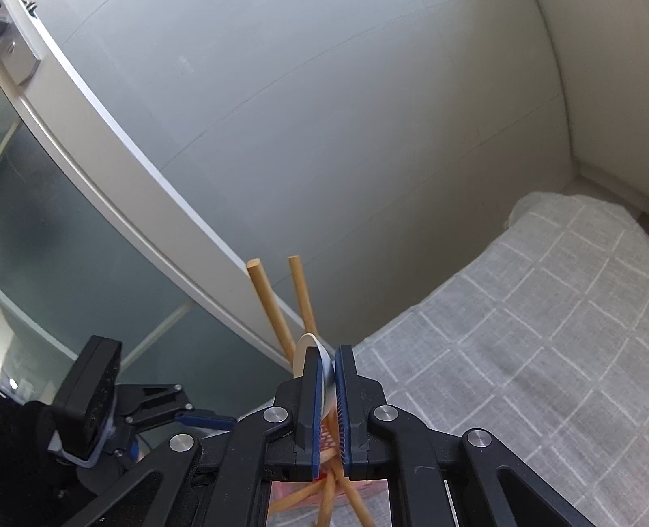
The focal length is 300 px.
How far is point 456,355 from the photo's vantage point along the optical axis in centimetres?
27.2

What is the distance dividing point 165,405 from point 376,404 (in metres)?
0.249

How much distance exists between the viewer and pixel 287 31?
323 mm

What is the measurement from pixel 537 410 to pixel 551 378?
33 millimetres

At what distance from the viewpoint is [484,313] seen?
0.282m

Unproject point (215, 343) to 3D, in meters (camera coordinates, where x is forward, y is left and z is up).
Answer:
(0.444, 0.172, -0.108)

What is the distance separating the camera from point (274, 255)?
20.58 inches

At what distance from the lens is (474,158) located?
51.8cm

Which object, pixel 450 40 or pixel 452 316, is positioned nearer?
pixel 452 316

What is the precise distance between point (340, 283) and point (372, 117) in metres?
0.317

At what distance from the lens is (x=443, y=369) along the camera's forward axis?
10.67 inches

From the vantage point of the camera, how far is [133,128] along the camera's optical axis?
334 mm

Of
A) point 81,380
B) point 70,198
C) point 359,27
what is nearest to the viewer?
point 81,380

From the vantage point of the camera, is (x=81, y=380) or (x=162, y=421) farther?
(x=162, y=421)

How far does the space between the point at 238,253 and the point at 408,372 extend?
342 mm

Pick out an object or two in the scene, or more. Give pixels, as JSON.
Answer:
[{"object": "bowl", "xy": [301, 360]}]

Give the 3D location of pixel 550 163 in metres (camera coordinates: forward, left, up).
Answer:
(0.573, -0.574, 0.281)

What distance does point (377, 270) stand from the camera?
1.989 ft
